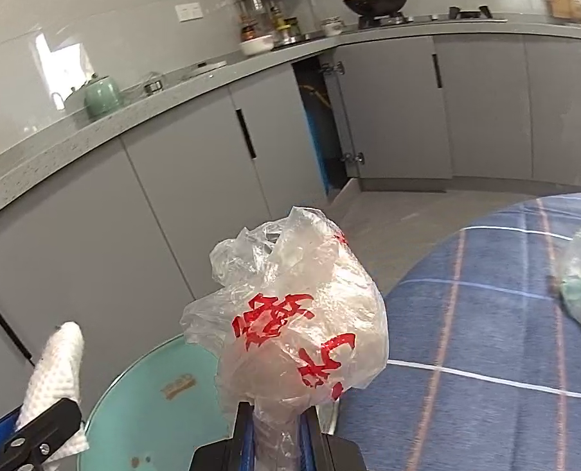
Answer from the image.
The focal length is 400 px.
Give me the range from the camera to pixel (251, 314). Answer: Roughly 12.4 centimetres.
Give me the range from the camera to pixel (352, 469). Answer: Roughly 7.8 centimetres.
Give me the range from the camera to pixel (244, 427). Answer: Roughly 9.5 centimetres.
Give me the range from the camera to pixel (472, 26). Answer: Roughly 130.9 centimetres.
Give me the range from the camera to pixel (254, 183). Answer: Roughly 113.5 centimetres.
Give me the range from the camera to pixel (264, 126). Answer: Roughly 117.1 centimetres.
